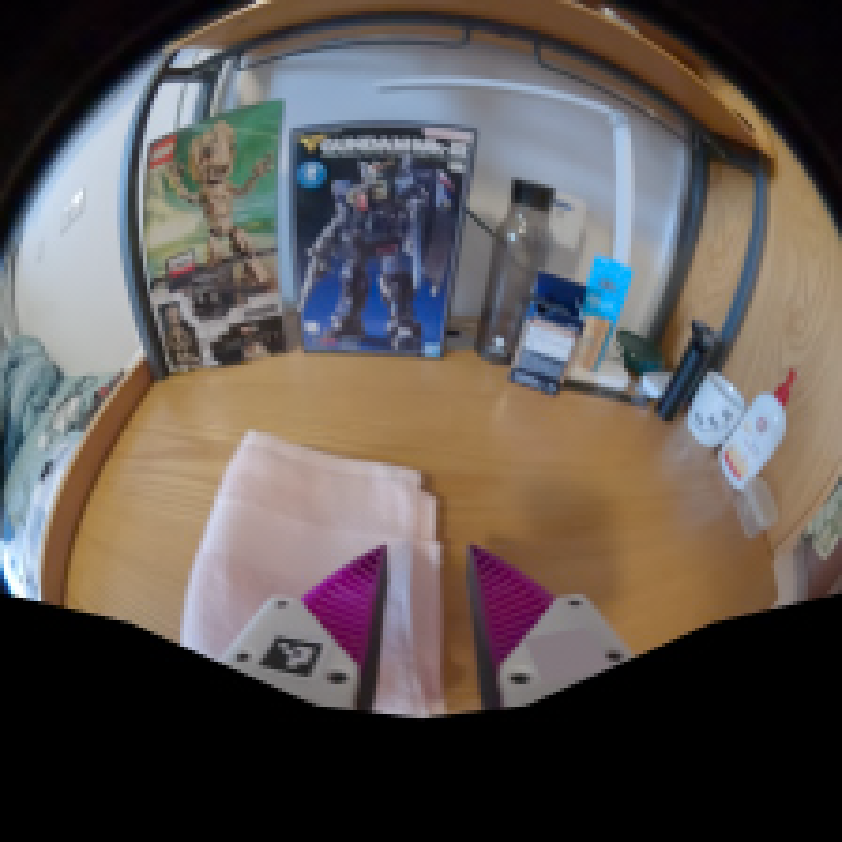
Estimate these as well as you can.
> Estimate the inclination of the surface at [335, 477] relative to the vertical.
approx. 83 deg
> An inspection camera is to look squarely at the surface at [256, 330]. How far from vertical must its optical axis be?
approx. 84 deg
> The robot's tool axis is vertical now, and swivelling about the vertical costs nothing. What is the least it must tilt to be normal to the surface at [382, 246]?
approx. 86 deg
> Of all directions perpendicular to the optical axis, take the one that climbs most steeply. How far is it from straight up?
approx. 44 deg
